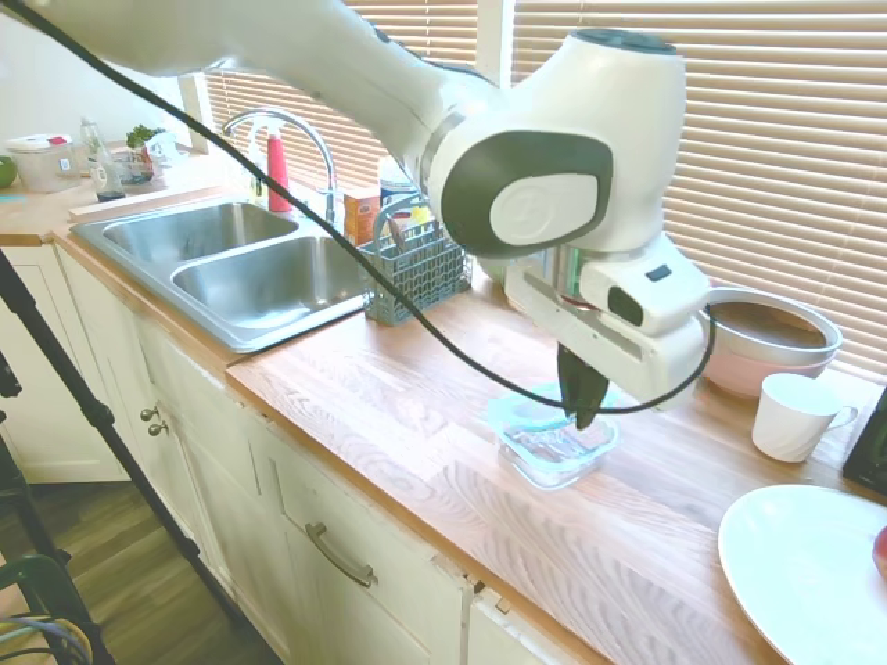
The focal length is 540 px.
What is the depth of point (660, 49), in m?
0.31
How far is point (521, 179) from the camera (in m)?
0.31
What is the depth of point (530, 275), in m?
0.50
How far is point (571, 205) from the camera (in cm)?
33.1
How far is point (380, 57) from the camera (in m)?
0.37
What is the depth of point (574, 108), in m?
0.32
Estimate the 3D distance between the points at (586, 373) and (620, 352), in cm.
6.6
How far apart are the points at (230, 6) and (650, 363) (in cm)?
34.4
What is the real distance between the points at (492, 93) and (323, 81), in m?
0.11
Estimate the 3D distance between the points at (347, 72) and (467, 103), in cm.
8.5
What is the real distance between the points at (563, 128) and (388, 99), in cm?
13.6
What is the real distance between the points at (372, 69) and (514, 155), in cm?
13.3
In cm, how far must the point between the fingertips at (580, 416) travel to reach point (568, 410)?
1.6
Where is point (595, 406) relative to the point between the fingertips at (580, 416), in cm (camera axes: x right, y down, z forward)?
0.9, -1.3, -2.3
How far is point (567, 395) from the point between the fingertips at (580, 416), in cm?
3.2
